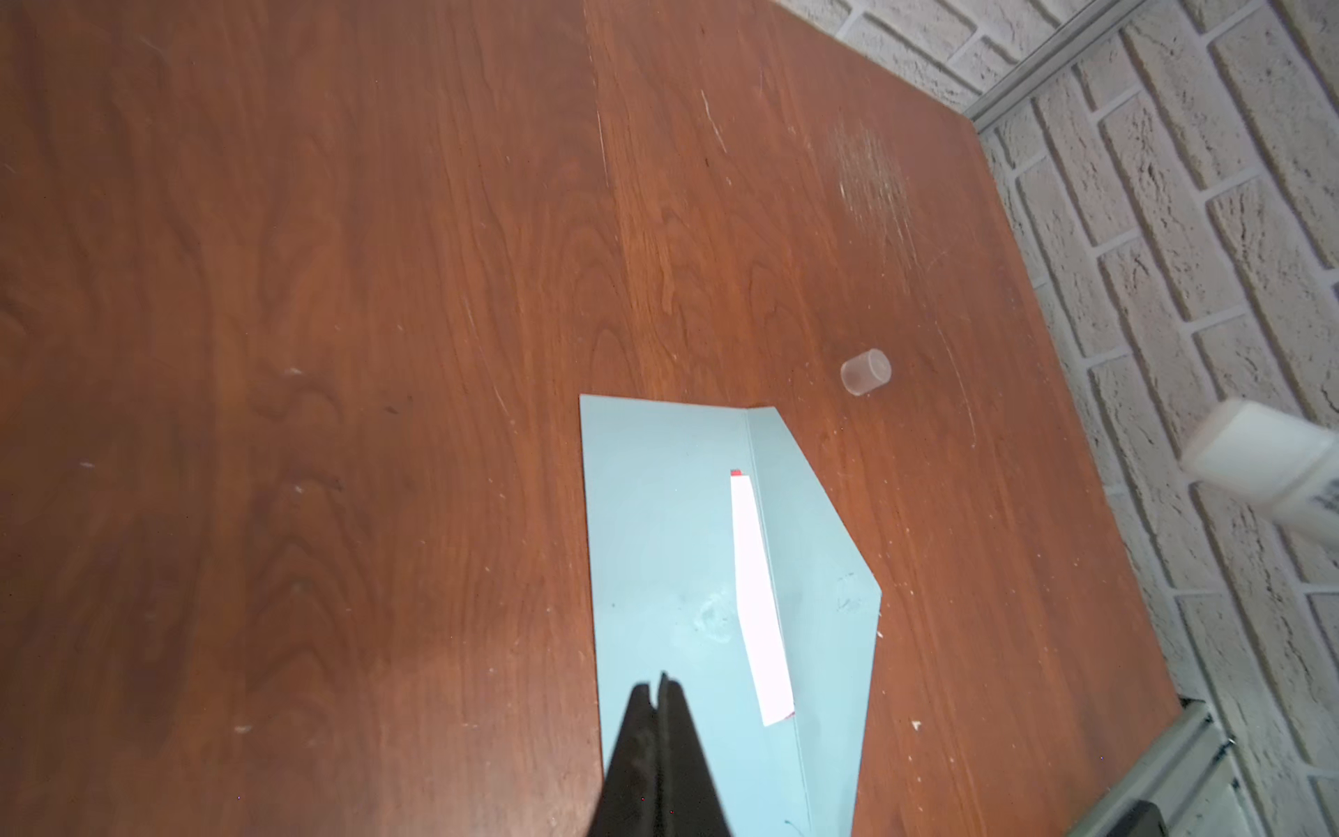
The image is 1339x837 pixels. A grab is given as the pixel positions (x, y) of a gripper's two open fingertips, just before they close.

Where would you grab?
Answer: [[846, 345], [872, 405]]

